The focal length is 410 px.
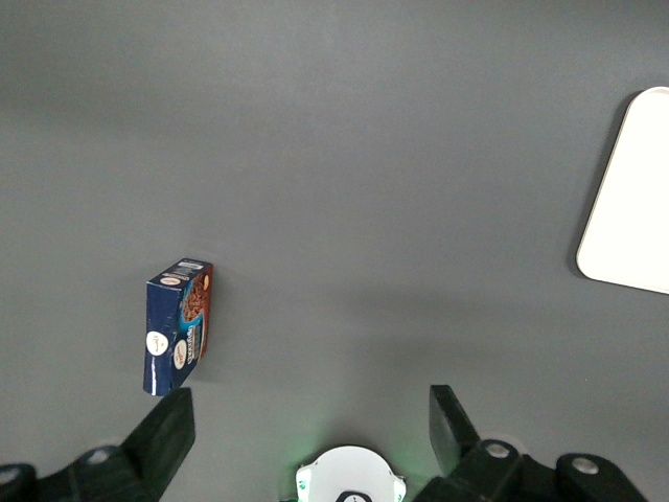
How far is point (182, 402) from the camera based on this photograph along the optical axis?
14.0 cm

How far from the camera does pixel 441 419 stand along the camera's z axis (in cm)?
12.9

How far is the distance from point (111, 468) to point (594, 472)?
11.5cm

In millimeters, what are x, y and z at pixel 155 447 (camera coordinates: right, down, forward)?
(-54, 56, 119)

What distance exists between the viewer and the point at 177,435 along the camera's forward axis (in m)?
0.134

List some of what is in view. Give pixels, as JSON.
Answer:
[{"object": "box", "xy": [178, 326]}]

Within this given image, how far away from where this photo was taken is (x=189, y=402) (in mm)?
147

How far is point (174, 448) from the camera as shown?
132 millimetres

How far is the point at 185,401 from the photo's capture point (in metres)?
0.142

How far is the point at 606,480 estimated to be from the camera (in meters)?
0.091

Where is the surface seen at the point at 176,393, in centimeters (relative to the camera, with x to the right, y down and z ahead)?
(-5.6, 4.8, 14.1)

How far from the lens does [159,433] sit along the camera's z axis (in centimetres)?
12.1
